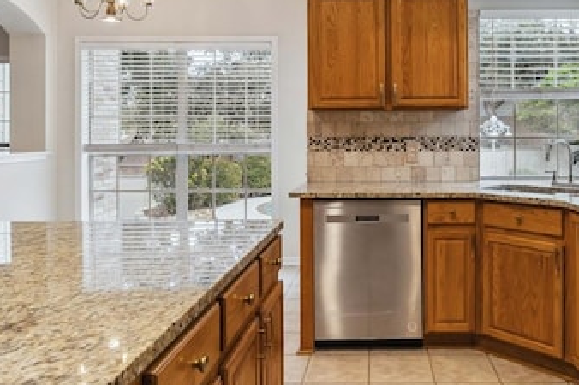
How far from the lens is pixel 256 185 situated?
18.5 feet

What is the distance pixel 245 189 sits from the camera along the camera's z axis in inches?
223

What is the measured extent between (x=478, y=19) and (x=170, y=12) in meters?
2.99

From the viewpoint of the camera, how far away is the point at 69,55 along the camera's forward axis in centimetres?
580

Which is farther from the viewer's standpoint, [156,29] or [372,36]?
[156,29]

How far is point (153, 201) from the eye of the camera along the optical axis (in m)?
5.86

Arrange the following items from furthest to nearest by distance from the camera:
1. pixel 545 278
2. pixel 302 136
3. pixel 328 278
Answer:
pixel 302 136, pixel 328 278, pixel 545 278

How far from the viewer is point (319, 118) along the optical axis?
403cm

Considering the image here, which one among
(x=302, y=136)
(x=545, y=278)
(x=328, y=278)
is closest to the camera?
(x=545, y=278)

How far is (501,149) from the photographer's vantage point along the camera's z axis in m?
3.97

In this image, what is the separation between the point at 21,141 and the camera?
578 centimetres

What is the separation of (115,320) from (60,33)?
5.37m

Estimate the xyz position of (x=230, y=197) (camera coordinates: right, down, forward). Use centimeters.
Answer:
(-53, 4, 572)

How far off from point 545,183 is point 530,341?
3.97ft

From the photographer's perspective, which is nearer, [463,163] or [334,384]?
[334,384]

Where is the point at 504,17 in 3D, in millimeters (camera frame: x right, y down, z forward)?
(1510, -1228, 3884)

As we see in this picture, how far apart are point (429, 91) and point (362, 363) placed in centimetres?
167

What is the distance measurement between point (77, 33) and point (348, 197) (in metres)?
3.69

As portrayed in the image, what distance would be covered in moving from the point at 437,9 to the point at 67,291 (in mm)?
2956

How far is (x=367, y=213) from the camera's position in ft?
10.9

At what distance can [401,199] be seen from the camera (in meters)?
3.29

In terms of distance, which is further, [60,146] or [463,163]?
[60,146]

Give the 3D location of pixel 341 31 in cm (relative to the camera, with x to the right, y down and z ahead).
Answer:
(33, -101, 361)
